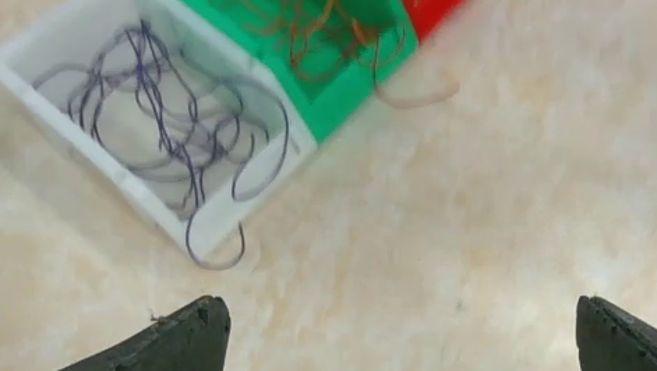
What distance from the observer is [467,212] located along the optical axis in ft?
1.485

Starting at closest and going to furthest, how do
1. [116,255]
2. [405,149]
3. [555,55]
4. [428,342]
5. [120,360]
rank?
[120,360] → [428,342] → [116,255] → [405,149] → [555,55]

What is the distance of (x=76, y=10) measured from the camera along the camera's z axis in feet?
1.437

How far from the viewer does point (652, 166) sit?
46.6cm

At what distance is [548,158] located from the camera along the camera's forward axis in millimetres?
470

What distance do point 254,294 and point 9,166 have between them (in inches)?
8.20

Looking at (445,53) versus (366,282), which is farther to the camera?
(445,53)

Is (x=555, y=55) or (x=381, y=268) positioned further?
(x=555, y=55)

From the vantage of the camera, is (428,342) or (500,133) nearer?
(428,342)

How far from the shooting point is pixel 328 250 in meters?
0.443

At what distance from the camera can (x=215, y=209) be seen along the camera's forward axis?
1.345ft

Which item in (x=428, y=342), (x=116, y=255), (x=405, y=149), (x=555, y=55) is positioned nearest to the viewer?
(x=428, y=342)

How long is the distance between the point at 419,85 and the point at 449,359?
0.734ft

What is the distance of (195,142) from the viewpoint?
1.562 ft

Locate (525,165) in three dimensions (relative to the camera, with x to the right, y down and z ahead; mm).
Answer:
(157, -16, 468)

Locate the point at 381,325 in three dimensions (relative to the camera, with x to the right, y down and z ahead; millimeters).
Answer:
(38, 99, 418)

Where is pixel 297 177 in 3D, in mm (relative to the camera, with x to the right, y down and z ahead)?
(-22, -5, 467)

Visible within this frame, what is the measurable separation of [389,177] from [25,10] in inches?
13.02

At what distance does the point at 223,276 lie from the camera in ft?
1.430

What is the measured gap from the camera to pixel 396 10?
464 mm

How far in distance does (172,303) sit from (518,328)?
0.245 m

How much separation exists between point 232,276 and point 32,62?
0.636 ft

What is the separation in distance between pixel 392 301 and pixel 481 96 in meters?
0.190
